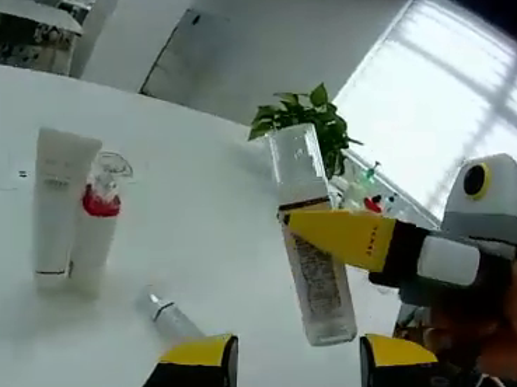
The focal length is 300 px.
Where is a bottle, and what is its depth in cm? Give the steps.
Pixel: (299, 171)
Endpoints: (288, 128), (333, 344)
Span in pixels = √((333 − 288)² + (344 − 128)²) = 221 px
True span ≈ 11.5 cm
Distance = focal length × true span / span in pixels = 300 × 11.5 / 221 = 15.6 cm
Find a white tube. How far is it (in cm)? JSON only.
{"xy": [65, 154], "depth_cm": 18.5}
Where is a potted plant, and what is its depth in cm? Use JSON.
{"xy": [283, 115], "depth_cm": 100.3}
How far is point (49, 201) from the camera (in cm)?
19.0
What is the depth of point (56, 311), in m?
0.22
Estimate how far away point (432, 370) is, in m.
0.07
